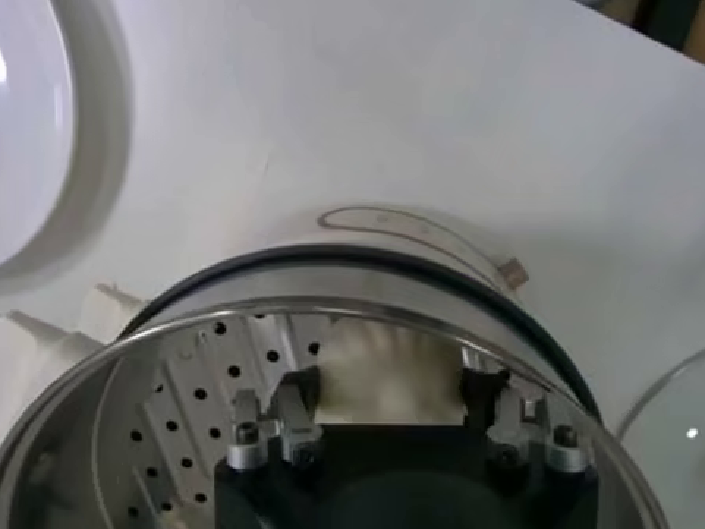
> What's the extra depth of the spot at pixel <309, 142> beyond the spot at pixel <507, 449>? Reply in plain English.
Approximately 8.5 inches.
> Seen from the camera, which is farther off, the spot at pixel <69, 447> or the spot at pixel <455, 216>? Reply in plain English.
The spot at pixel <455, 216>.
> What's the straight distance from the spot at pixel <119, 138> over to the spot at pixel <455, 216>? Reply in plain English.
About 10.3 inches.
